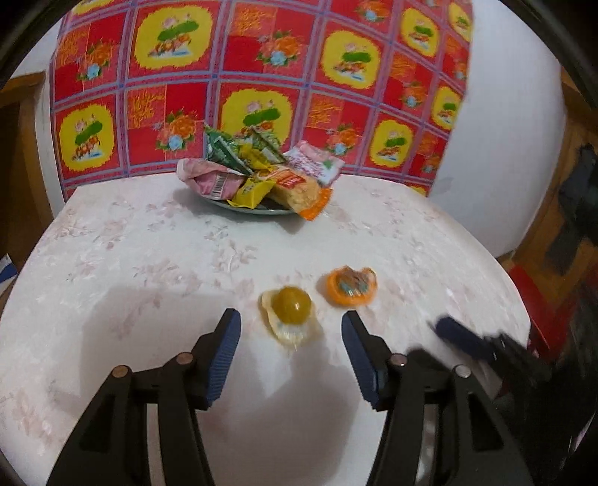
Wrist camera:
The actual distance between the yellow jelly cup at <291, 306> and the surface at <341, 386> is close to 59 millimetres.
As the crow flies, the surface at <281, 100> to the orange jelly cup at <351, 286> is 316 millimetres.
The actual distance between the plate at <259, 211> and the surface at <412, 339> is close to 176 millimetres.
